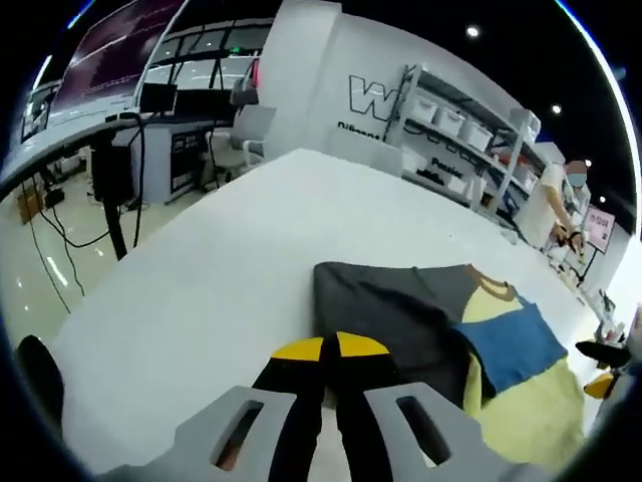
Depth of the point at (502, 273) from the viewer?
35.6 cm
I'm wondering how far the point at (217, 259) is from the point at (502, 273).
53.3 cm
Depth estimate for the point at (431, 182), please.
192.9 cm
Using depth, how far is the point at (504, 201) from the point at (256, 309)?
376.3 cm
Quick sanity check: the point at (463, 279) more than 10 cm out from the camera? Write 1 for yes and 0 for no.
1
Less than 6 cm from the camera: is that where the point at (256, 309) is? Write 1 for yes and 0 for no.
0
